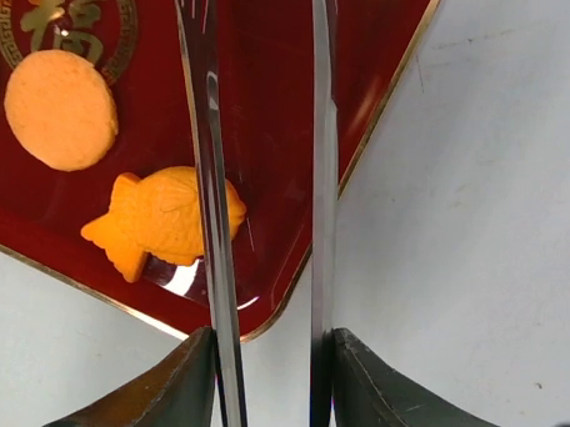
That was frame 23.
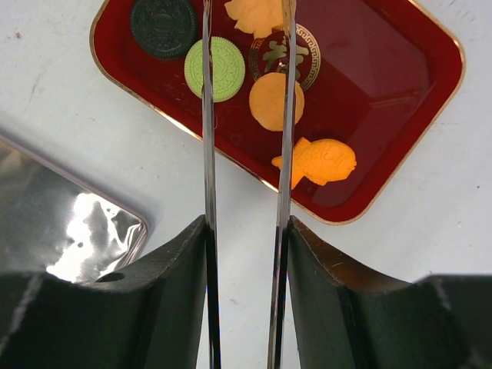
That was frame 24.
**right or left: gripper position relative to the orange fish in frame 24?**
Left

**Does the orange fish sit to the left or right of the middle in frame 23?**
Left

